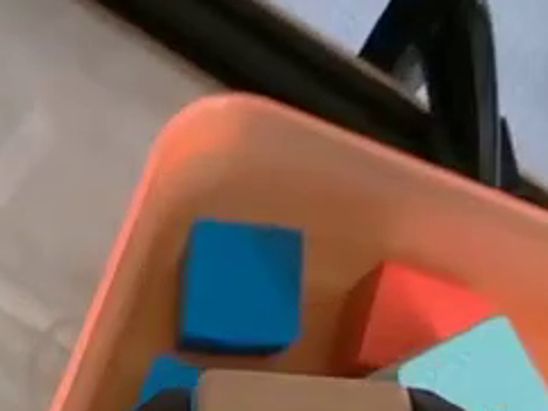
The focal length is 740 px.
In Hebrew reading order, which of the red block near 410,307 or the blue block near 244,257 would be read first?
the red block
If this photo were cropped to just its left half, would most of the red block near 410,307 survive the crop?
no
